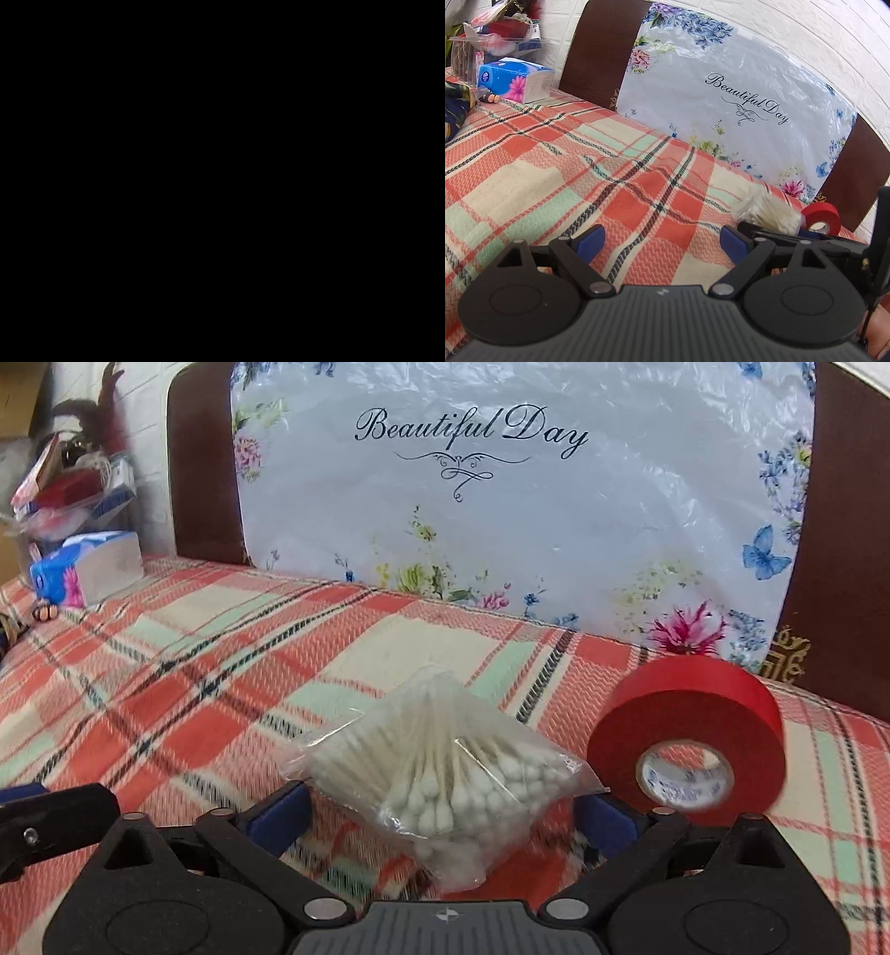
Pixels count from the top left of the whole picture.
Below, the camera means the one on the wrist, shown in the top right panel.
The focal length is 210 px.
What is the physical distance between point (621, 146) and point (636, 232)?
135 mm

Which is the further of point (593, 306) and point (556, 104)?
point (556, 104)

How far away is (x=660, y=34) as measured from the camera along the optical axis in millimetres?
308

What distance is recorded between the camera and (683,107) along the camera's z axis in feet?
1.174

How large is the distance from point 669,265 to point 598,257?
5.1 centimetres

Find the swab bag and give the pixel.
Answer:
(770, 211)

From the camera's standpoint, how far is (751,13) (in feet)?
0.872

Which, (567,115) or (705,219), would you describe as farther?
(567,115)

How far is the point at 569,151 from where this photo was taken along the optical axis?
205 millimetres

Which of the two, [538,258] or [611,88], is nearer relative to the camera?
[538,258]

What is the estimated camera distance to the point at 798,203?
0.328m

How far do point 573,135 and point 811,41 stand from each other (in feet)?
1.467

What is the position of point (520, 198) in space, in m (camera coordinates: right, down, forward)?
(-0.104, 0.014, 0.127)

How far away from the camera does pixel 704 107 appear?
1.140 feet

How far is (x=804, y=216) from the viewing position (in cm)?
21.5

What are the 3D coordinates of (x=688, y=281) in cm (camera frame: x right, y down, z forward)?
(2.0, 7.3, 13.6)

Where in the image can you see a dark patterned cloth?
(456, 109)

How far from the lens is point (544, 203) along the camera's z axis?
14.0cm

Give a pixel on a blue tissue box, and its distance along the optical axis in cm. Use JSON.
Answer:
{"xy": [515, 81], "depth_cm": 24.1}

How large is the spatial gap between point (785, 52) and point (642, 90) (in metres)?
0.279
